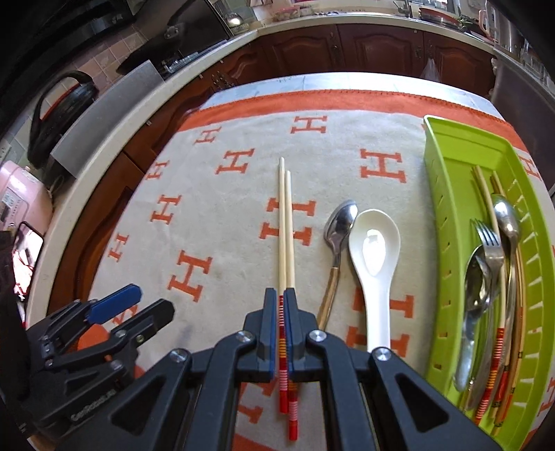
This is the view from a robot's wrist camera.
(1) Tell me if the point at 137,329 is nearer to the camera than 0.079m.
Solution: No
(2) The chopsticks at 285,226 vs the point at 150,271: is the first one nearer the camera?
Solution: Yes
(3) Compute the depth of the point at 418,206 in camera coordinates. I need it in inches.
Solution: ~6.2in
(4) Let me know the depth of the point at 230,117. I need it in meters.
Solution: ~0.325m
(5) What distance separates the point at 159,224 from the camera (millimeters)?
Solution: ~245mm
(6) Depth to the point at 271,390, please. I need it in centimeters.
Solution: ~12.7cm
